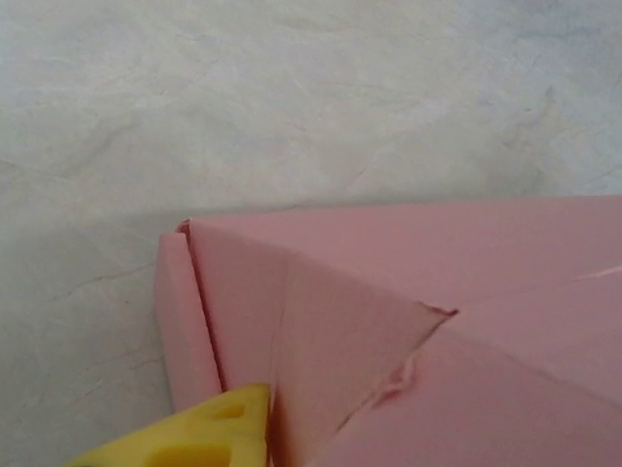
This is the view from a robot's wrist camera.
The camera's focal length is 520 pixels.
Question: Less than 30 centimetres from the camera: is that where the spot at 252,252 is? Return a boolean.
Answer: True

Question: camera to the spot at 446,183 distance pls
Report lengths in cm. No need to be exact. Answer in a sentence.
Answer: The spot at 446,183 has a depth from the camera of 26 centimetres.

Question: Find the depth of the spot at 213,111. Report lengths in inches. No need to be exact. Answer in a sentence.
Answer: The z-distance from the camera to the spot at 213,111 is 9 inches.

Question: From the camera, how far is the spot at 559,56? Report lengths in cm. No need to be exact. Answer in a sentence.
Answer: Seen from the camera, the spot at 559,56 lies at a depth of 39 centimetres.

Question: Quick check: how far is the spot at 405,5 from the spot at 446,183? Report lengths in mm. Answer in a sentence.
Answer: The vector from the spot at 405,5 to the spot at 446,183 has a length of 160 millimetres.

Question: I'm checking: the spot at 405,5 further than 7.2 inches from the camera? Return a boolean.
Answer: True

